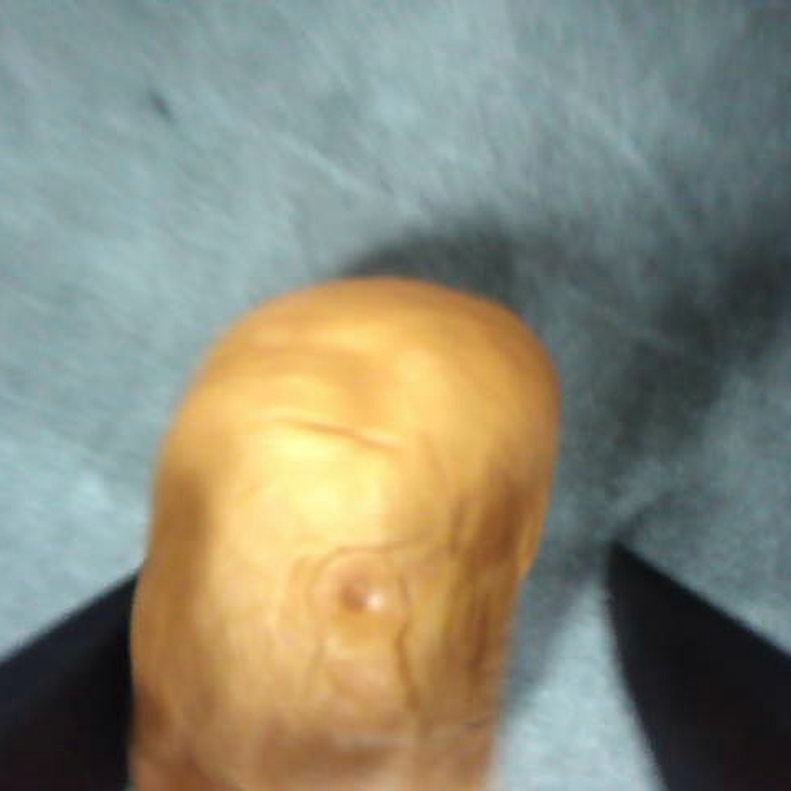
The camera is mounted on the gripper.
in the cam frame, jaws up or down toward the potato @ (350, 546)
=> up
